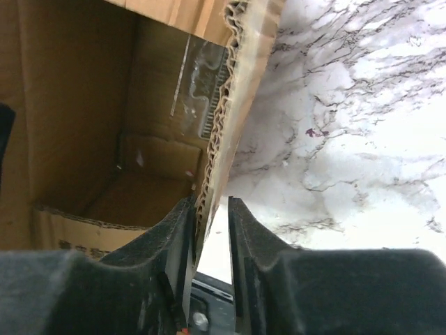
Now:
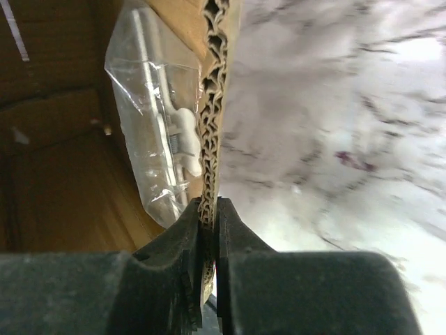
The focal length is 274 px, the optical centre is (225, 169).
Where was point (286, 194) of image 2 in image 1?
[279, 169]
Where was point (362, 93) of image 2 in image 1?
[313, 94]
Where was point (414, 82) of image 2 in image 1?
[336, 82]
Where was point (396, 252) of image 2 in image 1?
[351, 178]
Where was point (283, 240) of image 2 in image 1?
[282, 203]
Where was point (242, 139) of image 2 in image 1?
[242, 143]
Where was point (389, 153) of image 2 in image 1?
[333, 122]
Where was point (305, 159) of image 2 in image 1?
[287, 141]
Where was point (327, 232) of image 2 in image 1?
[310, 183]
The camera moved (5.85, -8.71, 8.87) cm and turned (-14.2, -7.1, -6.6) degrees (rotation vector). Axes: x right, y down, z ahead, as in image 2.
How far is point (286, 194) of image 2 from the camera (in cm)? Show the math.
In image 1: (279, 169)
Lens distortion: small
Corrected for the turn = (279, 169) rotated by (14.2, 7.1, 6.6) degrees = (321, 107)
Disparity in y = 107 − 194 = -87 px
Pixels from centre = 107 − 169 = -62 px
Depth = (focal length × move down − pixels from centre × move ahead) / disparity = (274 × (-8.71) − (-62) × 8.87) / (-87) = (-2386.54 − (-549.94)) / (-87) = -1836.6 / (-87) = 21.1 cm
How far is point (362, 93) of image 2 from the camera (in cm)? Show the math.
In image 1: (313, 94)
Lens distortion: small
Corrected for the turn = (313, 94) rotated by (14.2, 7.1, 6.6) degrees = (378, 22)
Disparity in y = 22 − 93 = -71 px
Pixels from centre = 22 − 169 = -147 px
Depth = (focal length × move down − pixels from centre × move ahead) / disparity = (274 × (-8.71) − (-147) × 8.87) / (-71) = (-2386.54 − (-1303.89)) / (-71) = -1082.65 / (-71) = 15.2 cm
